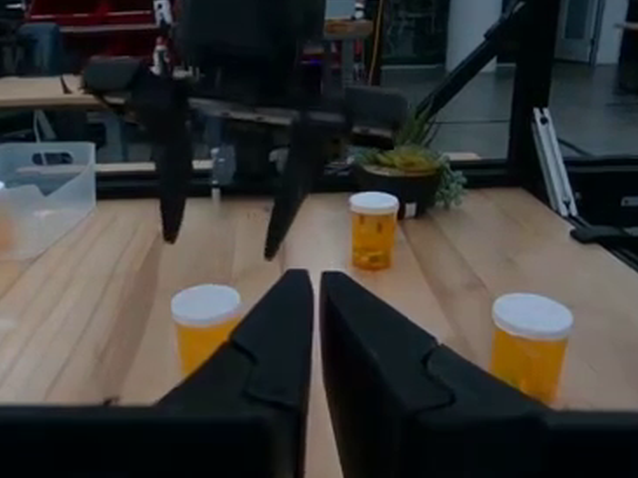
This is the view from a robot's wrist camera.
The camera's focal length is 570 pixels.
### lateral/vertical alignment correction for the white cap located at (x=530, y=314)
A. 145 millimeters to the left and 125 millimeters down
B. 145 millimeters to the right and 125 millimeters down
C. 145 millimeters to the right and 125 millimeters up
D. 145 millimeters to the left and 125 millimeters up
B

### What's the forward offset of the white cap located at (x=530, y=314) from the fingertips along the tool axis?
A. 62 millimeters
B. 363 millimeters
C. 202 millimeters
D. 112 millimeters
C

